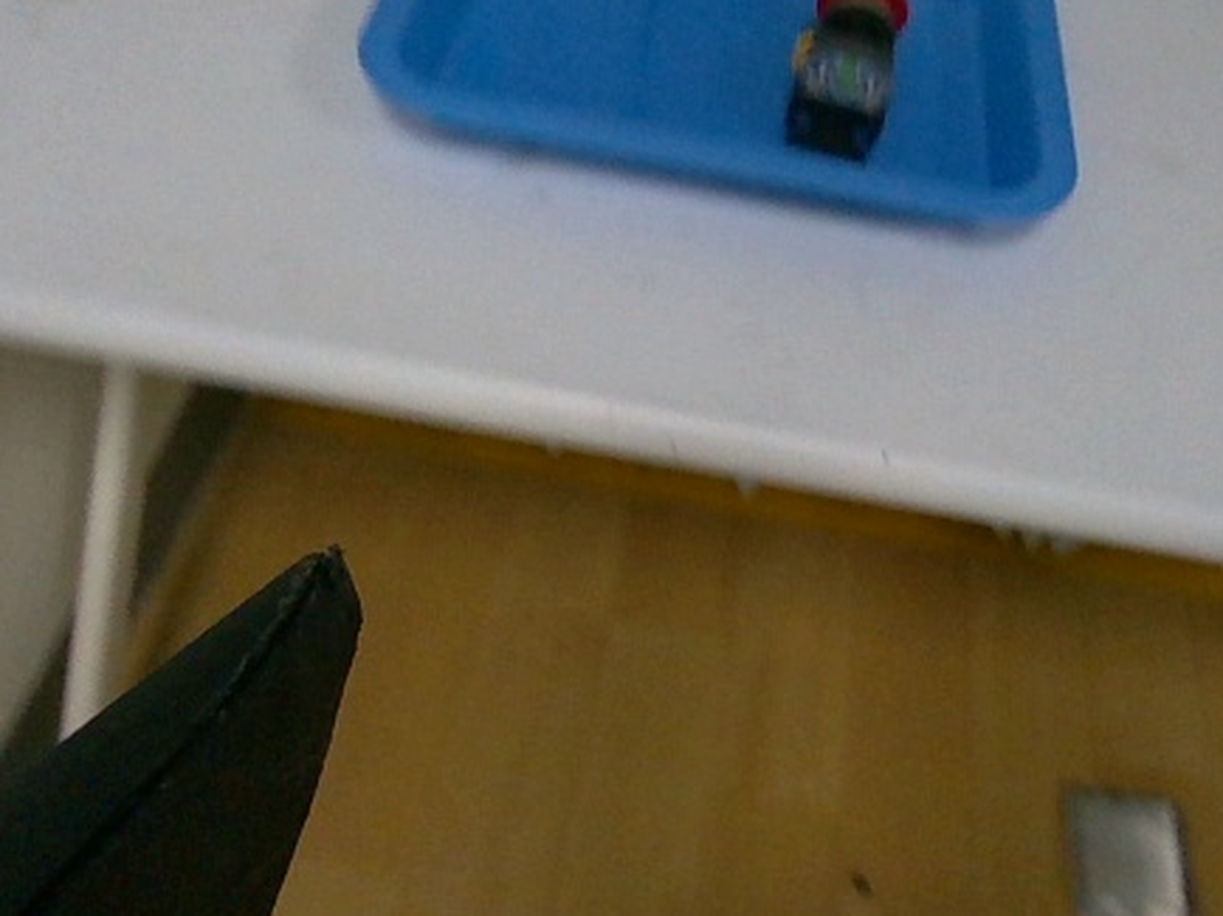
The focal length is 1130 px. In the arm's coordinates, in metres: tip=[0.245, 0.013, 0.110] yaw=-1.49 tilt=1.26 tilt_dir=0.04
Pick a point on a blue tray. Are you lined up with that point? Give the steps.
Blue tray: at (525, 29)
Spot straight below the gripper: below the picture
Gap right in the picture ≈ -0.054 m
Gap up in the picture ≈ 0.341 m
Picture right, in the arm's axes = (cos(yaw), sin(yaw)) = (cos(-1.49), sin(-1.49)) = (0.081, -0.997)
Picture up, in the arm's axes = (-sin(yaw), cos(yaw)) = (0.997, 0.081)
Move = gap right × picture right + gap up × picture up = -0.054 × (0.081, -0.997) + 0.341 × (0.997, 0.081) = (0.336, 0.081) m
Target = tip + move = (0.245, 0.013) + (0.336, 0.081) = (0.581, 0.094) m
Distance to move = √(0.336² + 0.081²) = 0.346 m
Lined up (within 0.02 m)? 0.346 ≥ 0.02, so no
